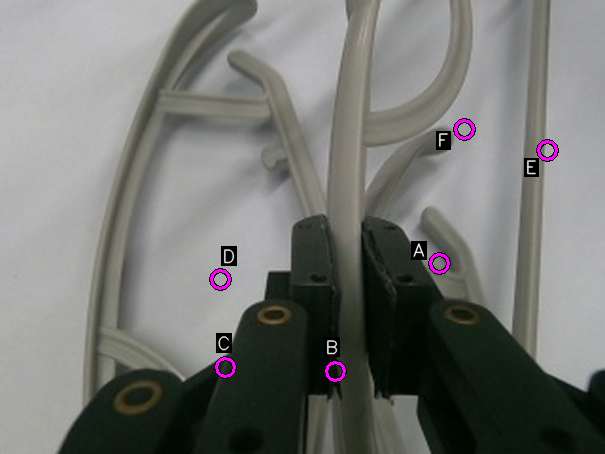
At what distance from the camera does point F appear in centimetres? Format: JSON {"value_cm": 20.4}
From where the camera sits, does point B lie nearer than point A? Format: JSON {"value": true}
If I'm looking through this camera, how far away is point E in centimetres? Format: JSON {"value_cm": 20.4}
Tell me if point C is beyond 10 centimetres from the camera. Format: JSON {"value": false}
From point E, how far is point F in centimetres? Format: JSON {"value_cm": 4.3}
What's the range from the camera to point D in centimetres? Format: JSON {"value_cm": 16.5}
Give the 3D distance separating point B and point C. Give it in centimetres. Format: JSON {"value_cm": 3.3}
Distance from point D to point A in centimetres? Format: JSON {"value_cm": 9.2}
